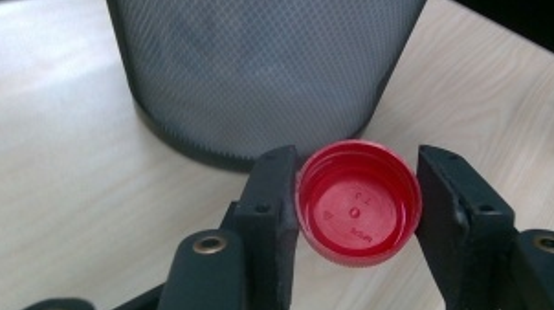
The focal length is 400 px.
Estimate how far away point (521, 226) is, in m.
0.278
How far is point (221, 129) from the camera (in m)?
0.230
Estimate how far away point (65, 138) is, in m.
0.247
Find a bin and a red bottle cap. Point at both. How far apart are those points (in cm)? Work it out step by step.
Bin: at (268, 35), depth ≈ 18.8 cm
Red bottle cap: at (356, 204), depth ≈ 10.1 cm
Difference in the image plane ≈ 7.6 cm
Depth difference = 18.8 - 10.1 = 8.7 cm
Straight-line distance = √(difference in the image plane² + depth difference²) = √(7.6² + 8.7²) = 11.6 cm
